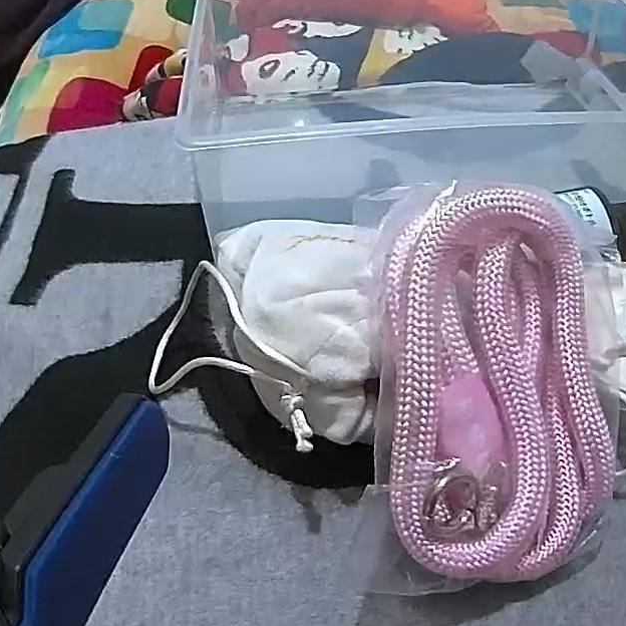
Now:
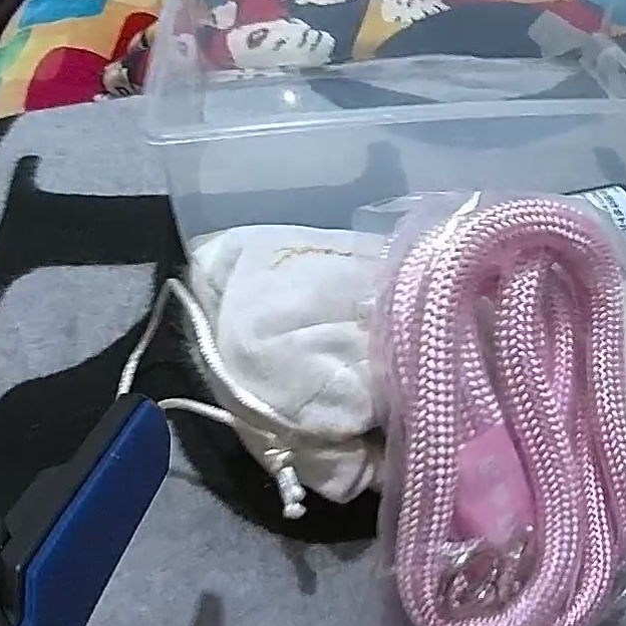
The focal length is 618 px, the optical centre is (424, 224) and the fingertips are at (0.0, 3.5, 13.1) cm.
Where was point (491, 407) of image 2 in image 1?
[469, 357]
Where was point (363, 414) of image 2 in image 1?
[362, 364]
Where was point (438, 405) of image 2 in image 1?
[422, 354]
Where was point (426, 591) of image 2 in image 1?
[413, 514]
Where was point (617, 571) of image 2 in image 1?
[585, 514]
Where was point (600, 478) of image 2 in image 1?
[567, 429]
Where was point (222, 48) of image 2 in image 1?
[237, 78]
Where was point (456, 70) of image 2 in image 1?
[452, 95]
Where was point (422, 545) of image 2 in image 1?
[409, 474]
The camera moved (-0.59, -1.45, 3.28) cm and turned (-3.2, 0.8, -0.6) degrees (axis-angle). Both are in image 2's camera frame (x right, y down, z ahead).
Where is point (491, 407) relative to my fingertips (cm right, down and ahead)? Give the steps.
Same point in image 1: (469, 357)
Lens distortion: small
Corrected for the turn = (469, 357) rotated by (3.2, -0.8, 0.6) degrees = (459, 322)
Shift in y = 322 − 407 = -85 px
Pixels from centre = 322 − 224 = 98 px
Depth = (focal length × move down − pixels from centre × move ahead) ÷ shift = (618 × (-1.45) − 98 × 3.28) ÷ (-85) = (-896.1 − 321.44) ÷ (-85) = -1217.54 ÷ (-85) = 14.3 cm
Right of the camera = (x − centre x) × depth ÷ focal length = (491 − 424) × 14.3 ÷ 618 = 1.6 cm
Down from the camera = (y − centre y) × depth ÷ focal length = (407 − 224) × 14.3 ÷ 618 = 4.2 cm
From the fingertips = (right, down, depth) − fingertips = (1.6, 4.2, 14.3) − (0.0, 3.5, 13.1) = (1.6, 0.7, 1.2) cm
Between the fingers? maybe
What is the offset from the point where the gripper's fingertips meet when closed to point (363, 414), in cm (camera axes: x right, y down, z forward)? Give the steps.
Same point in image 1: (362, 364)
Lens distortion: small
Corrected for the turn = (362, 364) rotated by (3.2, -0.8, 0.6) degrees = (353, 328)
Shift in y = 328 − 414 = -86 px
Pixels from centre = 328 − 224 = 104 px
Depth = (focal length × move down − pixels from centre × move ahead) ÷ shift = (618 × (-1.45) − 104 × 3.28) ÷ (-86) = (-896.1 − 341.12) ÷ (-86) = -1237.22 ÷ (-86) = 14.4 cm
Right of the camera ≈ -1.5 cm
Down from the camera ≈ 4.6 cm
From the fingertips = (right, down, depth) − fingertips = (-1.5, 4.6, 14.4) − (0.0, 3.5, 13.1) = (-1.5, 1.1, 1.3) cm
Between the fingers? maybe
